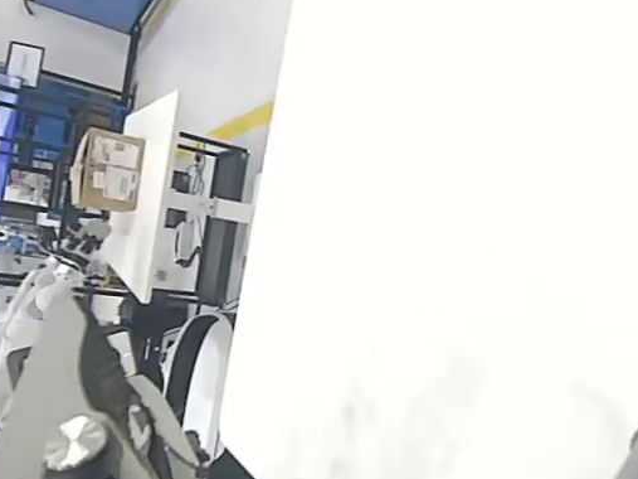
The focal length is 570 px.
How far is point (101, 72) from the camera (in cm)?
474.9
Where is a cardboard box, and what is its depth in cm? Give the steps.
Position in the image: (108, 159)
Edge pixels: (100, 211), (111, 131)
Size in pixels = √((111 − 100)² + (211 − 131)²) = 81 px
True size ≈ 24.8 cm
Depth = focal length × true size / size in pixels = 570 × 24.8 / 81 = 174.5 cm
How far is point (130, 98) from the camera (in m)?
4.921
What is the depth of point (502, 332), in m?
0.341
